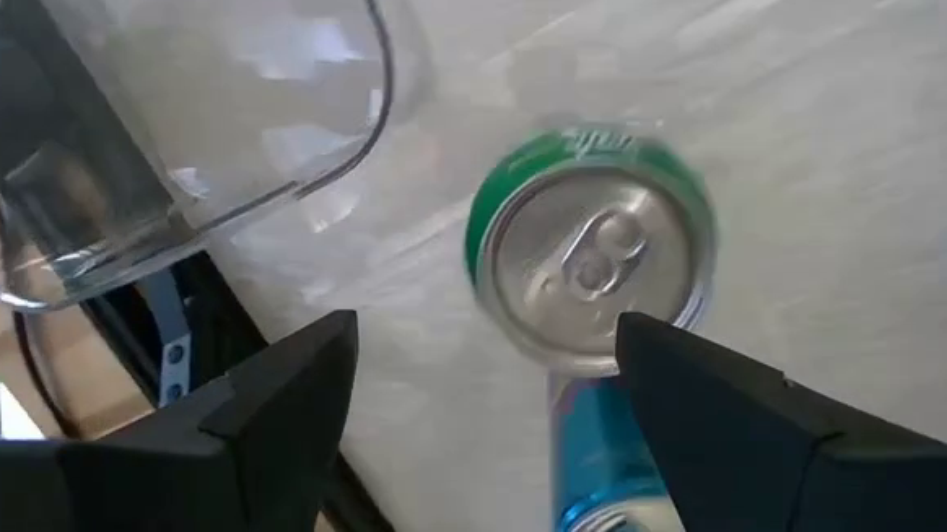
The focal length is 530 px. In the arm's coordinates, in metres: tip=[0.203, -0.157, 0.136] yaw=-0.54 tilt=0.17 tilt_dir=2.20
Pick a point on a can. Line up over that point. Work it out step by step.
Can: at (591, 230)
Going straight down, the gripper lands at: (502, 299)
Error right in the image ~ 0.020 m
Error up in the image ~ 0.018 m
Image right, in the arm's axes = (cos(yaw), sin(yaw)) = (cos(-0.54), sin(-0.54)) = (0.858, -0.514)
Image up, in the arm's axes = (-sin(yaw), cos(yaw)) = (0.514, 0.858)
Move = error right * image right + error up * image up = 0.020 * (0.858, -0.514) + 0.018 * (0.514, 0.858) = (0.026, 0.005) m
New position = tip + move = (0.203, -0.157) + (0.026, 0.005) = (0.229, -0.152) m
Distance to move = sqrt(0.026**2 + 0.005**2) = 0.026 m
Already lined up (within 0.02 m)? 0.026 >= 0.02, so no
